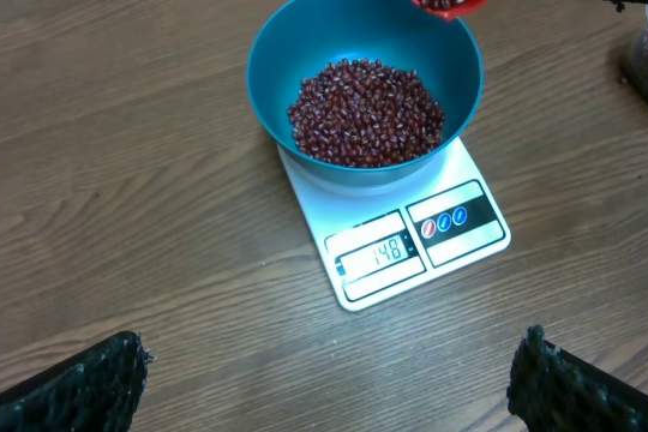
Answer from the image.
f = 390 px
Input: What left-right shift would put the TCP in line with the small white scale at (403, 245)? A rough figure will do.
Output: Looks like 0.06 m to the right.
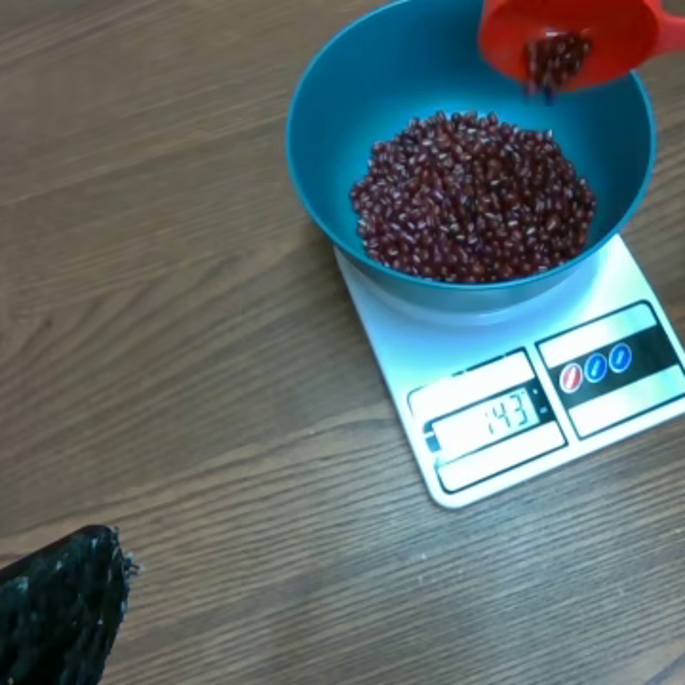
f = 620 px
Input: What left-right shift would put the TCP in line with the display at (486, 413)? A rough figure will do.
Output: Looks like 0.03 m to the right.
